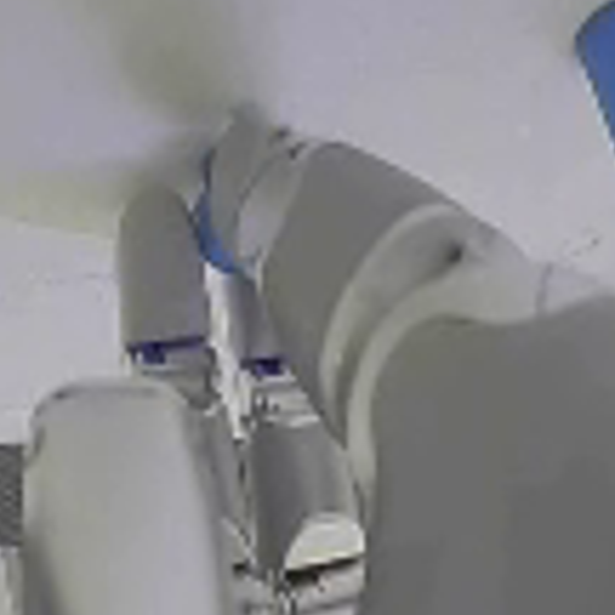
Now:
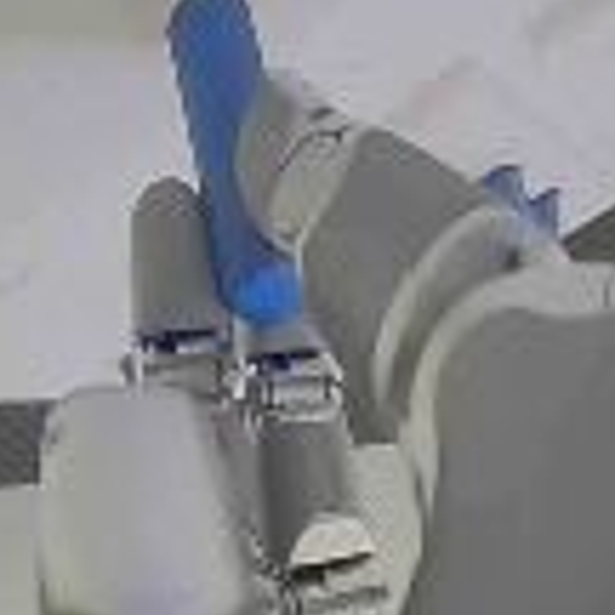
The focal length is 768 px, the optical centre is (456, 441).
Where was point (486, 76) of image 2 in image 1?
out of view
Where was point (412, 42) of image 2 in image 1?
out of view
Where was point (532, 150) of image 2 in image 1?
out of view
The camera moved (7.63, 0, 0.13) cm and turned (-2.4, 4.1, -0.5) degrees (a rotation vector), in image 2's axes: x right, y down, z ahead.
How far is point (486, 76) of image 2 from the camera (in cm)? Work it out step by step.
Same point in image 1: out of view, so can't triangulate
Estimated depth ≈ 21.8 cm
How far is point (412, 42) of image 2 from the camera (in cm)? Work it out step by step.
Same point in image 1: out of view, so can't triangulate
Estimated depth ≈ 19.2 cm
